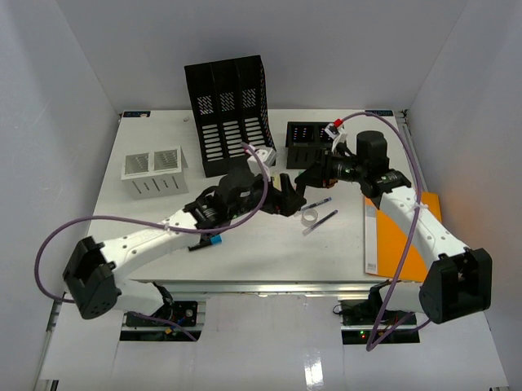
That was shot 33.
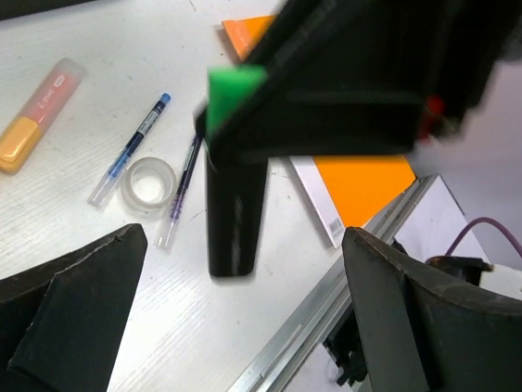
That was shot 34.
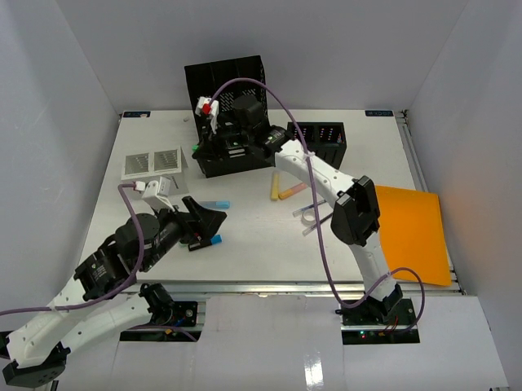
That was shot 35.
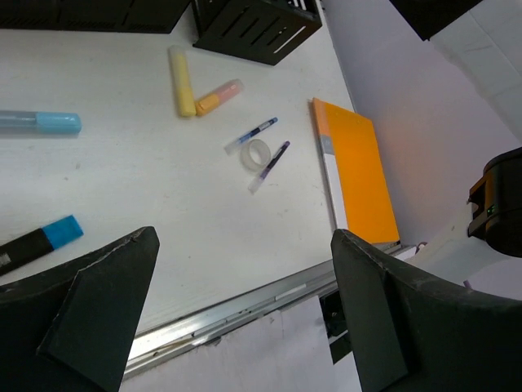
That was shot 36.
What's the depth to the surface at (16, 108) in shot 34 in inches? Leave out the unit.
12
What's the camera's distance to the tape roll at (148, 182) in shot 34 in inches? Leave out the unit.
14
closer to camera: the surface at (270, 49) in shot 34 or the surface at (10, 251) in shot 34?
surface at (270, 49) in shot 34
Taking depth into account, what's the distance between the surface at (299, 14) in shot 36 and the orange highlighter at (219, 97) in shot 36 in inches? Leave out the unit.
7
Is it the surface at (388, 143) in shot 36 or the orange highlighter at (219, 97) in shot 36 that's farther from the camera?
surface at (388, 143) in shot 36
